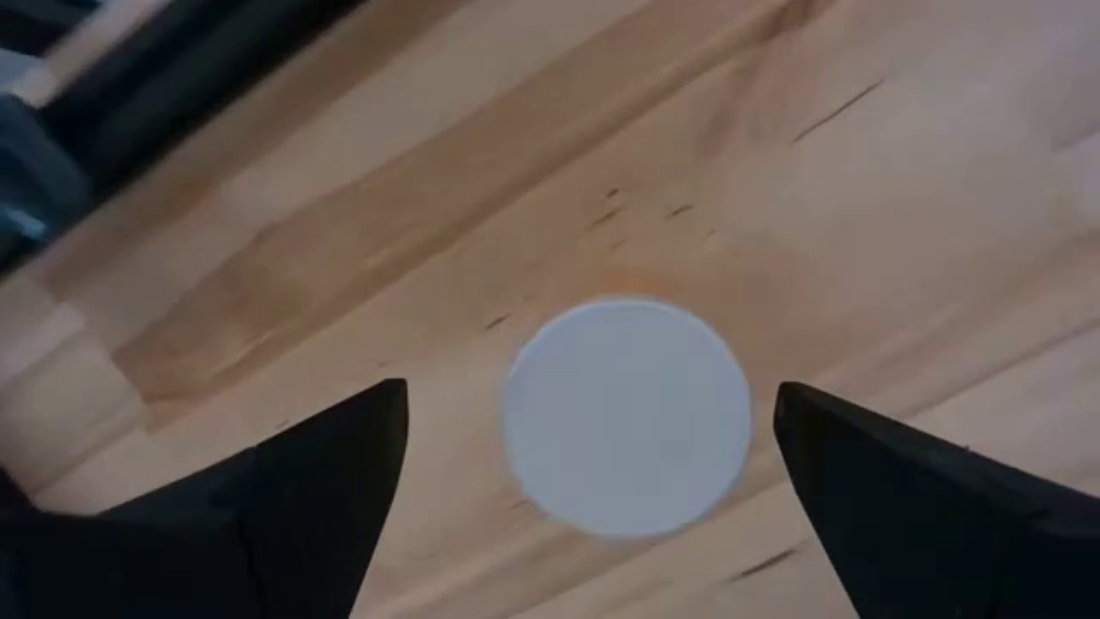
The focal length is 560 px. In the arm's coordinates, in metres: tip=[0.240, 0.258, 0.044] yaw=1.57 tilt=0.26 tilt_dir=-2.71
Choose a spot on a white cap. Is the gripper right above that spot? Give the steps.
White cap: at (628, 415)
Spot straight below the gripper: (605, 411)
Gap right in the image ≈ 0.004 m
Gap up in the image ≈ 0.003 m
Image right, in the arm's axes = (cos(yaw), sin(yaw)) = (cos(1.57), sin(1.57)) = (0.001, 1.000)
Image up, in the arm's axes = (-sin(yaw), cos(yaw)) = (-1.000, 0.001)
Move = gap right × image right + gap up × image up = 0.004 × (0.001, 1.000) + 0.003 × (-1.000, 0.001) = (-0.003, 0.004) m
Target = tip + move = (0.240, 0.258) + (-0.003, 0.004) = (0.237, 0.262) m
Distance to move = √((-0.003)² + 0.004²) = 0.005 m
Lined up (within 0.02 m)? 0.005 < 0.02, so yes
